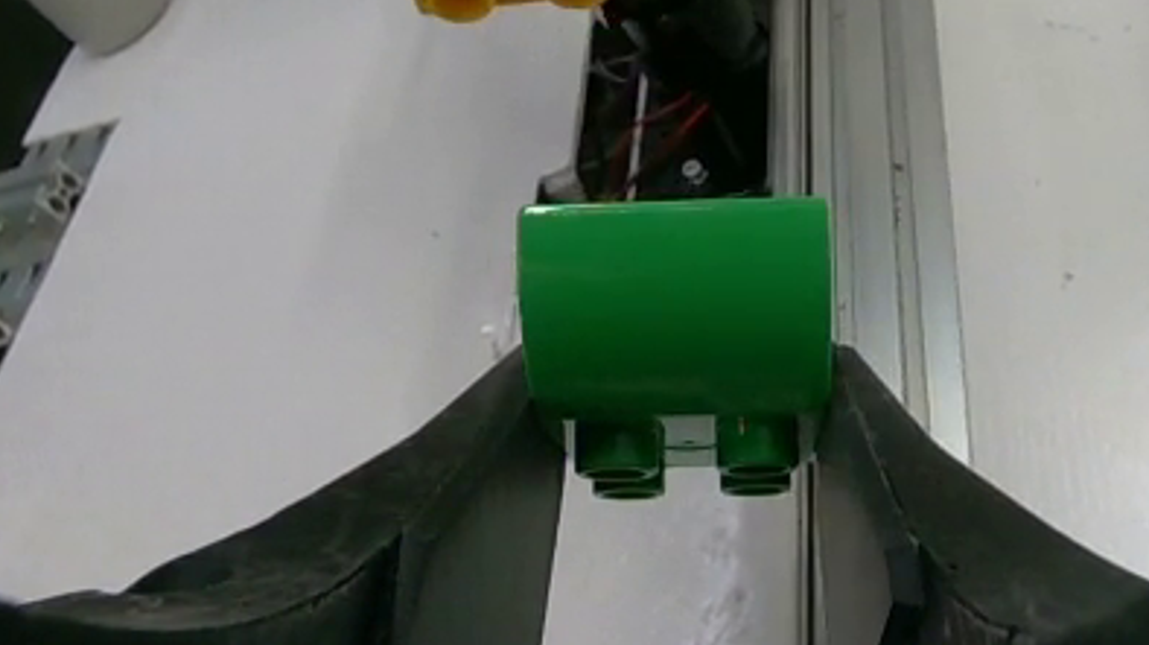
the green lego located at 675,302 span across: 3.4 centimetres
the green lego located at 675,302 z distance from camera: 12.0 centimetres
